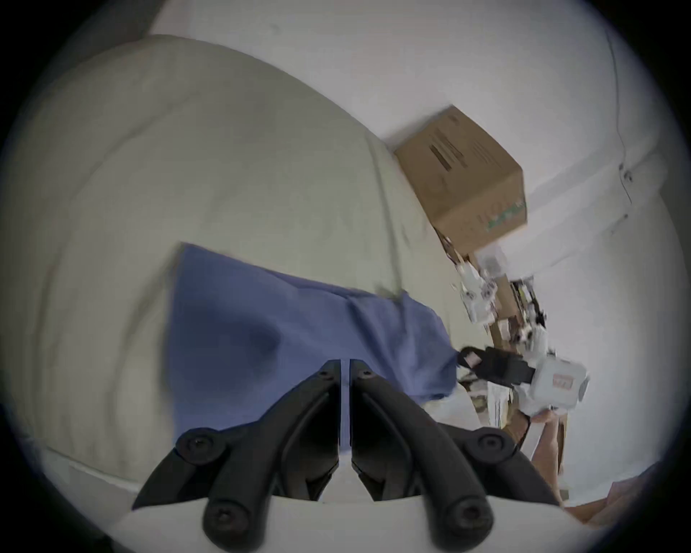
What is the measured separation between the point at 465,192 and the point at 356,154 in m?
0.526

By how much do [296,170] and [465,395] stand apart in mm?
574

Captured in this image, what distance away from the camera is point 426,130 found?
938 millimetres

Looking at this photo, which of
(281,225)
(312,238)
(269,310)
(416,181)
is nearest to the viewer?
(269,310)

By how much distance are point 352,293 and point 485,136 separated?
104.6 cm

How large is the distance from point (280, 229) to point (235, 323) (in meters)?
0.126

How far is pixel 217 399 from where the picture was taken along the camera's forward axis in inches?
4.45

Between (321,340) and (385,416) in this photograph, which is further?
(321,340)

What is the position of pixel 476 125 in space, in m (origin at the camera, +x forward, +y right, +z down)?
(0.708, 0.667, -0.775)

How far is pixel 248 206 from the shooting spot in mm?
208

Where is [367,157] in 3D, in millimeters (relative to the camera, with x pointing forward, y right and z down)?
(606, 72, -399)

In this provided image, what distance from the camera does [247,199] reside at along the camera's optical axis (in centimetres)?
21.0

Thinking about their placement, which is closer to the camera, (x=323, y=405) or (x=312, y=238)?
(x=323, y=405)

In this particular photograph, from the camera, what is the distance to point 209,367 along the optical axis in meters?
0.120

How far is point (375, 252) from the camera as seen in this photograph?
360mm

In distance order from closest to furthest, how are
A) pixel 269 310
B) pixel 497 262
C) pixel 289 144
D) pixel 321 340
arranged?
1. pixel 269 310
2. pixel 321 340
3. pixel 289 144
4. pixel 497 262

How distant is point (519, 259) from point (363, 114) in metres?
2.485

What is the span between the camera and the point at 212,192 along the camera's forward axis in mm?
180

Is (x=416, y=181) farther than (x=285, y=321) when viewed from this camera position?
Yes

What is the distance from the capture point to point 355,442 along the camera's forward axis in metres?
0.080

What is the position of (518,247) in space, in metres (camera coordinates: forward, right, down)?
(1.926, 2.142, -0.372)

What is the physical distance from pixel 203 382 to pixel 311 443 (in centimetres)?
10.2

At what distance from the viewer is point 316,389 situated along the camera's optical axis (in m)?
0.078
